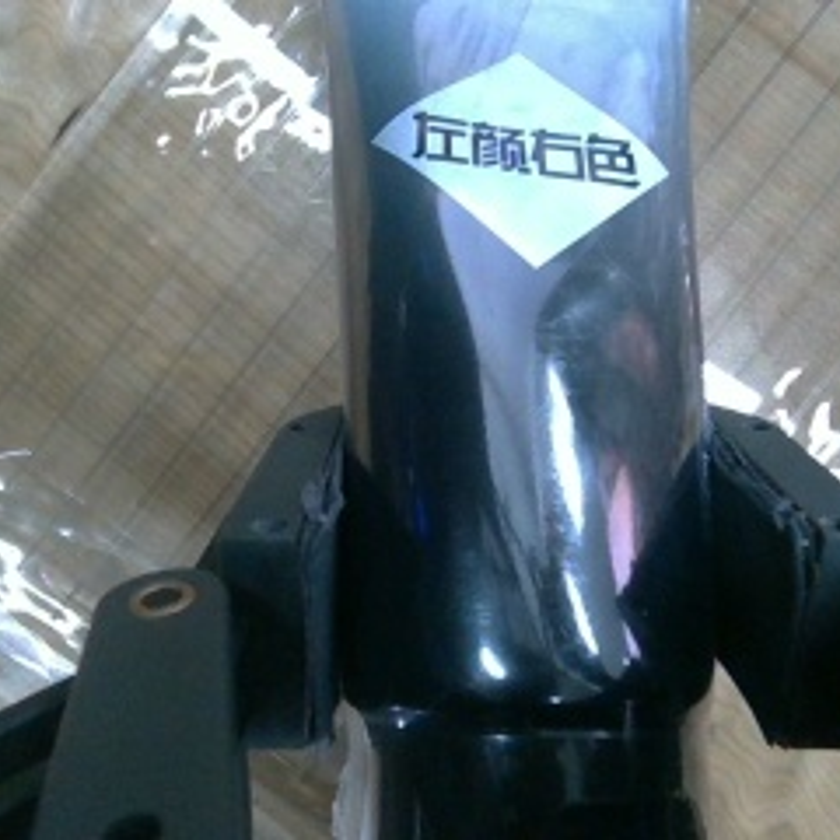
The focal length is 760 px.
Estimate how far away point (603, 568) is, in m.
0.077
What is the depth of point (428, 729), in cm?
7.6
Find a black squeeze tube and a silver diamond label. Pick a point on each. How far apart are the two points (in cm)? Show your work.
Black squeeze tube: at (523, 607), depth: about 7.5 cm
Silver diamond label: at (516, 148), depth: about 7.8 cm
Difference across the image: about 4.6 cm
Depth difference = 7.8 - 7.5 = 0.3 cm
Straight-line distance = sqrt(difference across the image^2 + depth difference^2) = sqrt(4.6^2 + 0.3^2) = 4.6 cm
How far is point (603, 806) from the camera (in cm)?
7.3
